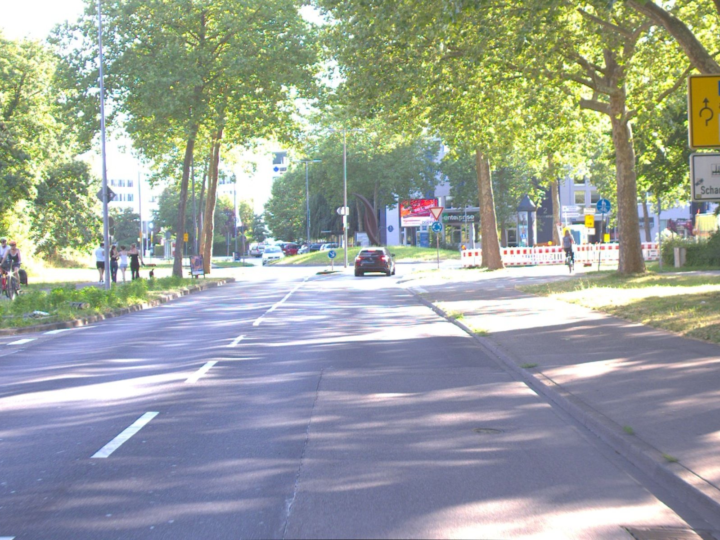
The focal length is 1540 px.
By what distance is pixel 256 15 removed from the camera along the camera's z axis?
60.4 metres

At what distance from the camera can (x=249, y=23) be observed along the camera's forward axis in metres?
61.3

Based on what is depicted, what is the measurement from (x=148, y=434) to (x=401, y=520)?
12.7ft

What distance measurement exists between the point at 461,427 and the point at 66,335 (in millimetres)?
15314

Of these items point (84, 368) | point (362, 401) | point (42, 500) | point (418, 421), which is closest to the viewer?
point (42, 500)

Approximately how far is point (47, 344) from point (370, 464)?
1532 centimetres

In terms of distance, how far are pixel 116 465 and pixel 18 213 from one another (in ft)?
220

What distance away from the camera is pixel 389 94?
151 feet

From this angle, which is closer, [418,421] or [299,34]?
[418,421]

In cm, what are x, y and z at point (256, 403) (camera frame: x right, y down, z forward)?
(-100, 127, 1482)

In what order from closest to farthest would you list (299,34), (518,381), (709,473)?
(709,473)
(518,381)
(299,34)

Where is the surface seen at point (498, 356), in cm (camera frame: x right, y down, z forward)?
(186, 115, 2071)

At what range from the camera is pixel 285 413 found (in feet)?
45.3

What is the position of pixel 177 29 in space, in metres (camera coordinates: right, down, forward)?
(-7.38, -9.66, 62.36)

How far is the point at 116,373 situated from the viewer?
1844 centimetres

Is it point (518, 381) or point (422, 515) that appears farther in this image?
point (518, 381)

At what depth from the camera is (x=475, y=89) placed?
4177 cm

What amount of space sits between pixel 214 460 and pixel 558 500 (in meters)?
2.61

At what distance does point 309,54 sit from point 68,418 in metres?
50.2

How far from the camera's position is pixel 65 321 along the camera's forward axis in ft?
99.4

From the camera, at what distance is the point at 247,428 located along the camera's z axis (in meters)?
12.5

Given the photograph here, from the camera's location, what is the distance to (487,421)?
1338 cm

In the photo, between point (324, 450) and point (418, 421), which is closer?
point (324, 450)
